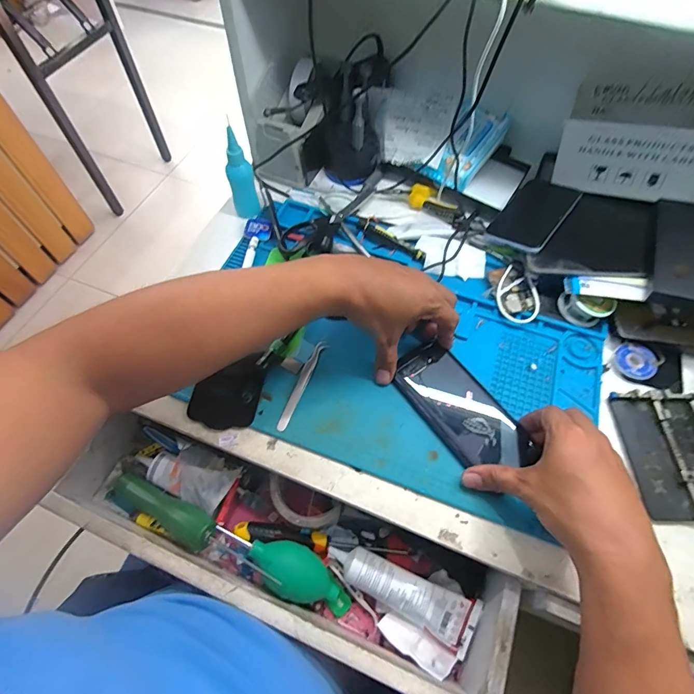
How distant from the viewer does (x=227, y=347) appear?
34.4 centimetres

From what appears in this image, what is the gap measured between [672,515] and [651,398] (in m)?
0.118

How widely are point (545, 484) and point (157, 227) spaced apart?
178.1cm

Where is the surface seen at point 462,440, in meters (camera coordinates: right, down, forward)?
(0.120, 0.097, 0.414)

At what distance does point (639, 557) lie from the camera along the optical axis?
10.77 inches

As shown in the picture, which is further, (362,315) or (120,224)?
(120,224)

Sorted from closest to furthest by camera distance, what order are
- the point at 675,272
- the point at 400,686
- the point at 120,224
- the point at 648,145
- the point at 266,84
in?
the point at 400,686 < the point at 675,272 < the point at 648,145 < the point at 266,84 < the point at 120,224

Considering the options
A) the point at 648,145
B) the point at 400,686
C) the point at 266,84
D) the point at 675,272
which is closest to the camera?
the point at 400,686

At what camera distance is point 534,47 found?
1.709 ft

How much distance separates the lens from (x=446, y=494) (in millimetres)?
394

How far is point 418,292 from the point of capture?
38.4 cm

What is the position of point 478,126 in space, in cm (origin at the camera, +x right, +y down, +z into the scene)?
(18.5, -30.9, 56.5)

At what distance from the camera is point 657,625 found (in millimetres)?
255

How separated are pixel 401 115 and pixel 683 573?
24.03 inches

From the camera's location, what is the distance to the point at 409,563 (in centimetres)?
44.6

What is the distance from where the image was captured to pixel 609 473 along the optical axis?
307 mm

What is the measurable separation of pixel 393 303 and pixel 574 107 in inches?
17.46

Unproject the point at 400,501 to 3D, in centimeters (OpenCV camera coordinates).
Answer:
(5.3, 15.1, 39.3)

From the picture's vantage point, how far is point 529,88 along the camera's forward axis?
0.562m

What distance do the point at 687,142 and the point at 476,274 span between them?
0.878ft

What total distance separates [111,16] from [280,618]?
169.9cm

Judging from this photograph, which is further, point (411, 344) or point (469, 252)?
point (469, 252)

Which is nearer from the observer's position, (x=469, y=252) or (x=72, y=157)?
(x=469, y=252)
